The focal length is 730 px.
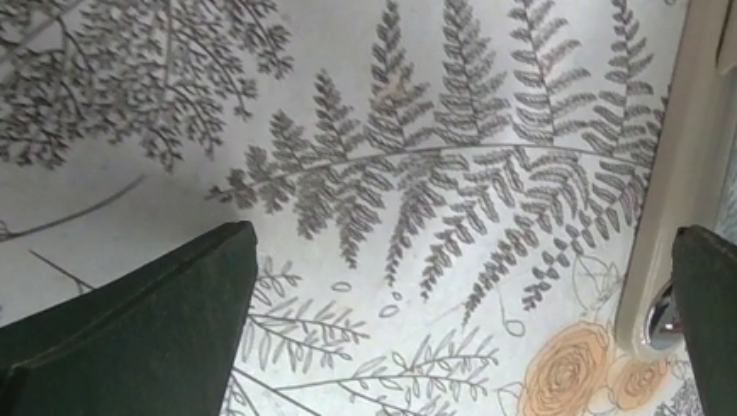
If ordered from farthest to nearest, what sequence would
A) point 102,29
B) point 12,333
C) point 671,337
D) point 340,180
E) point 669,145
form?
point 671,337, point 669,145, point 340,180, point 102,29, point 12,333

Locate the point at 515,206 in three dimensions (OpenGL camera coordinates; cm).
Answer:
(3.9, 0.0, -19.2)

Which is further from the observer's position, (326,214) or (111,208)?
(326,214)

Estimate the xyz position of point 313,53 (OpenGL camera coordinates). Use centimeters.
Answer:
(-1.1, 3.1, -14.8)

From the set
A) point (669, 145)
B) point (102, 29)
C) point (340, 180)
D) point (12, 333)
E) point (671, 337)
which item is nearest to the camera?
point (12, 333)

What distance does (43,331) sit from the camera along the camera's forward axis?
0.096 metres

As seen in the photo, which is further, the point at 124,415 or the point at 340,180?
the point at 340,180

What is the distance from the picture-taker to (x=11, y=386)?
0.079m

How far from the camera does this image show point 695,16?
0.187m

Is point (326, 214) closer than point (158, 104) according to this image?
No

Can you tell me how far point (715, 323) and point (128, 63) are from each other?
4.37 inches

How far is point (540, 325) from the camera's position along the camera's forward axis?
0.216 m

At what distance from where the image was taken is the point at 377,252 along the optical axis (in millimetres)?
177

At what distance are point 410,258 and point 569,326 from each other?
7.1 cm

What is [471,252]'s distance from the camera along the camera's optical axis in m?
0.191

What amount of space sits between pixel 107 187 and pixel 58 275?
0.019 metres

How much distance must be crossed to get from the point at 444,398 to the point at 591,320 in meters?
0.056

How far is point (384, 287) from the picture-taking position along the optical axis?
18.2 cm

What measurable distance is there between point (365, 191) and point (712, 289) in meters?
0.078

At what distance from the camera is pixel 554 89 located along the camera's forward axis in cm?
18.3

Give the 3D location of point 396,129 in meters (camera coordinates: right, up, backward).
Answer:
(0.007, 0.018, -0.165)

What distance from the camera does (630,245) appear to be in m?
0.223

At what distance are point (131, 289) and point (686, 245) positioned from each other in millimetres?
98
